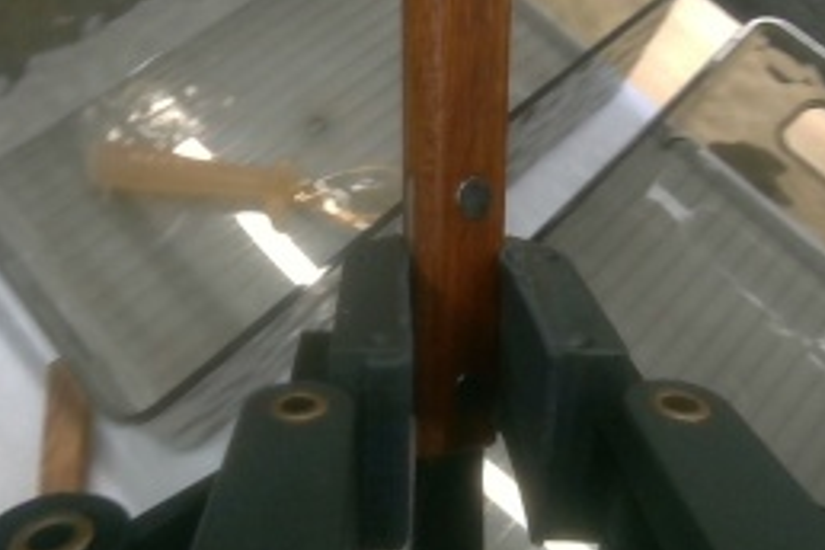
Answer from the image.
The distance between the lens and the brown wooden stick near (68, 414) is 245 mm.
